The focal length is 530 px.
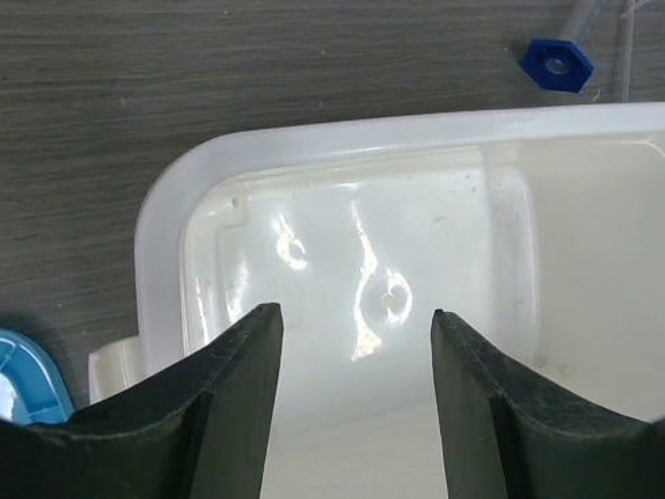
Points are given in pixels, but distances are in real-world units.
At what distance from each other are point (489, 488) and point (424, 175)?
13.46 inches

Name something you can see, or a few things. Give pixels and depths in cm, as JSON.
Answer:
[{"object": "blue cap", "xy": [555, 63], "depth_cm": 40.5}]

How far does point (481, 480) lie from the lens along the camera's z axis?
86mm

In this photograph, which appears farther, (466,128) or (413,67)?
(413,67)

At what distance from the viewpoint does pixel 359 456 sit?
16.28 inches

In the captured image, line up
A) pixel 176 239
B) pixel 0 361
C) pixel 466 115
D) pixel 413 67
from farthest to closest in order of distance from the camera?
1. pixel 413 67
2. pixel 0 361
3. pixel 466 115
4. pixel 176 239

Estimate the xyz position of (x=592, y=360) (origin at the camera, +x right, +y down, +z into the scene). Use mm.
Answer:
(204, 87, 402)

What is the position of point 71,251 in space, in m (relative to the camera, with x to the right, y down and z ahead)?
(-0.161, 0.001, 0.336)

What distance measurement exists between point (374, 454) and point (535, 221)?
23.5 centimetres

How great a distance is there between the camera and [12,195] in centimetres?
32.3

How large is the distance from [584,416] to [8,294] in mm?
344

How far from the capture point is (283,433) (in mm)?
391

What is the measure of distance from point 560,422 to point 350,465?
37.3 cm

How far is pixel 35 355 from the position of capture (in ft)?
1.065

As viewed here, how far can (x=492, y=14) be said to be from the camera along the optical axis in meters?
0.413

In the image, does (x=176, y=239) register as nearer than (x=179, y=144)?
Yes

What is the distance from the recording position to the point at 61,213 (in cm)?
33.2

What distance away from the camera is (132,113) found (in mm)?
339
